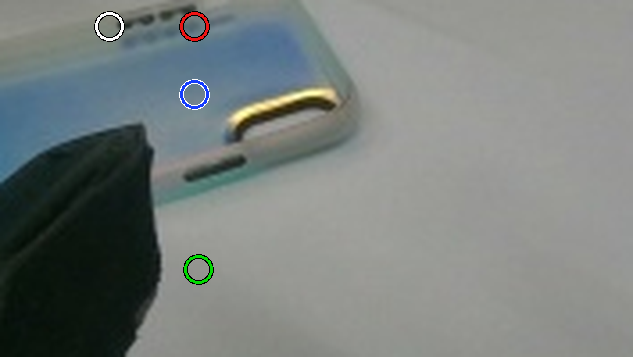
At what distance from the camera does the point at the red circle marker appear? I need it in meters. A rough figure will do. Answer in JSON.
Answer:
{"result_m": 0.25}
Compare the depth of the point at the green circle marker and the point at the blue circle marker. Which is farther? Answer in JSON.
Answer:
{"result": "point at the blue circle marker"}
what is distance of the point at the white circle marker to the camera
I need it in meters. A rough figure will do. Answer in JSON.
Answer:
{"result_m": 0.25}
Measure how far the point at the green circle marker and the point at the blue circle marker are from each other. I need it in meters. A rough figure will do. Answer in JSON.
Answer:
{"result_m": 0.06}
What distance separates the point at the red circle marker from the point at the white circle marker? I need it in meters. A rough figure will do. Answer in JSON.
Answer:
{"result_m": 0.03}
